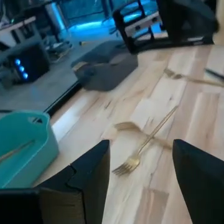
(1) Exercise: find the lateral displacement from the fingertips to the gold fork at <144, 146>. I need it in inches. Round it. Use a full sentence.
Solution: The left/right displacement of the gold fork at <144, 146> relative to the tool tip is 1 in to the right.
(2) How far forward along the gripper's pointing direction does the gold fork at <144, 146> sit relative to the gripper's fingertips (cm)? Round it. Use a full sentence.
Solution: The along-axis distance from the fingertips to the gold fork at <144, 146> works out to 23 cm.
